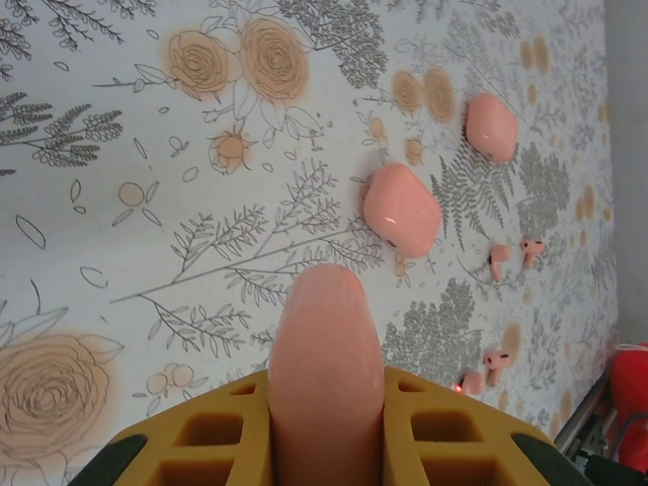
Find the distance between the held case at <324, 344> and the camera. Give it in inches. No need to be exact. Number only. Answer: 3
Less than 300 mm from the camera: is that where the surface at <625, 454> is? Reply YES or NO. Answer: NO
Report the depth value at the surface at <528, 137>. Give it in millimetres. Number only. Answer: 398
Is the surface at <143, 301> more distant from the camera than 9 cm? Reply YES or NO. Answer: YES
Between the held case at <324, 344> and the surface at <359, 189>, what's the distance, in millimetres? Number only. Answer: 175
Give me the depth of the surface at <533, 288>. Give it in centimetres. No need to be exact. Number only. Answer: 41
